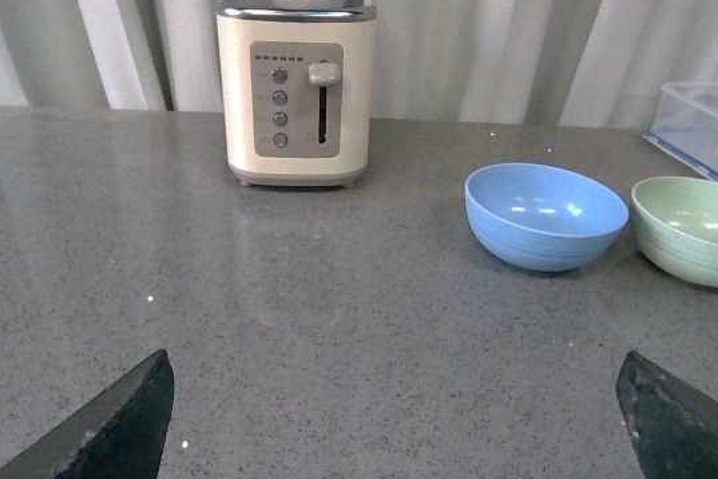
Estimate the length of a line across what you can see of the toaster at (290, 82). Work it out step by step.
Real size ≈ 14.3 cm
Edges: (222, 82), (371, 82)
Size in the image = 371 - 222 = 149 px
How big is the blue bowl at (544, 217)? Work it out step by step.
Real size ≈ 13.1 cm
Edges: (468, 217), (627, 217)
Size in the image = 627 - 468 = 159 px
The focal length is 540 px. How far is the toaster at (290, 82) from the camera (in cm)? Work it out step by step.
Depth = focal length × real size / size in the image = 540 × 14.3 / 149 = 51.8 cm
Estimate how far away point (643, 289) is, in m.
0.444
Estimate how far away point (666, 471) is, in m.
0.087
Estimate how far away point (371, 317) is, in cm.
40.1
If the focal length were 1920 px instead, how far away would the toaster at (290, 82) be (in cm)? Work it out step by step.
Depth = focal length × real size / size in the image = 1920 × 14.3 / 149 = 184.3 cm
